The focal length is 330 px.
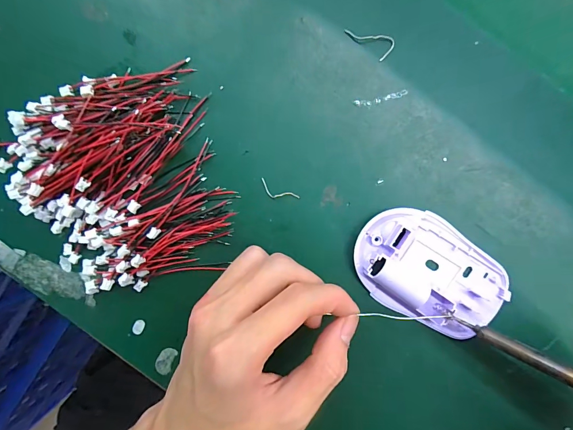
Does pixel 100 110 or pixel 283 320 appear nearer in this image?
pixel 283 320

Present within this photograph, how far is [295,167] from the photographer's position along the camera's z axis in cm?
21.1

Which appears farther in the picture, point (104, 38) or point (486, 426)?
point (486, 426)

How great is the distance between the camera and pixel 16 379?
1.772ft

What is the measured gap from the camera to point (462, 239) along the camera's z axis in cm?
20.7

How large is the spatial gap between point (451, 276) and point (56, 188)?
24.7 cm

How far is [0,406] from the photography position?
532 millimetres

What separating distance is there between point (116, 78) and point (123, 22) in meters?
0.035

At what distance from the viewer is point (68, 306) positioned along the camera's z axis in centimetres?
22.3

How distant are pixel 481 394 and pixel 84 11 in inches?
13.79

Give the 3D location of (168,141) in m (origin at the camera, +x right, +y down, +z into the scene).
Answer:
(-0.074, -0.046, 0.209)

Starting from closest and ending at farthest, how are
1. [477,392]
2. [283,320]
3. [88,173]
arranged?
[283,320], [88,173], [477,392]

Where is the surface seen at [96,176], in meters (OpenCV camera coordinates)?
(-0.114, -0.023, 0.202)

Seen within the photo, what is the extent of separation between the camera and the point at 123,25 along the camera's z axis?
207mm

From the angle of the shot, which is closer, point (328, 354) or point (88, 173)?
point (328, 354)

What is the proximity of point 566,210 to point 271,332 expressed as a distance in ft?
0.647

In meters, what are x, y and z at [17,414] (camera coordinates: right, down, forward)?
(-0.495, 0.367, 0.616)

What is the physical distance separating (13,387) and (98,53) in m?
0.603

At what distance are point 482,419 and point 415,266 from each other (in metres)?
0.119

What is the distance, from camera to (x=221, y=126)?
210 millimetres

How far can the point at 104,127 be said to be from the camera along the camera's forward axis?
201mm

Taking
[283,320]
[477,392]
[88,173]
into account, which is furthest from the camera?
[477,392]

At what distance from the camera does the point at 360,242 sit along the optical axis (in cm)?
20.5
